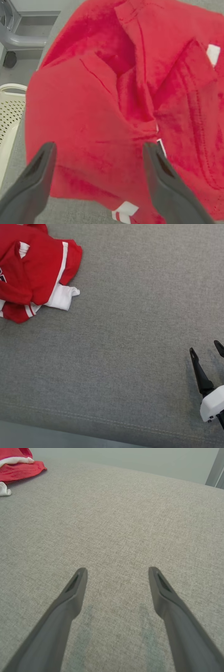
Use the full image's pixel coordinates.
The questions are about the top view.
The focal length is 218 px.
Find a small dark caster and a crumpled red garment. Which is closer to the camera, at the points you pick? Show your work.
Small dark caster: at (10, 59), depth ≈ 77.6 cm
Crumpled red garment: at (146, 94), depth ≈ 12.4 cm
Comparison: 12.4 < 77.6
Answer: crumpled red garment
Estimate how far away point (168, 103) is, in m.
0.130
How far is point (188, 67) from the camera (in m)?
0.131
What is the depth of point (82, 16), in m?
0.179
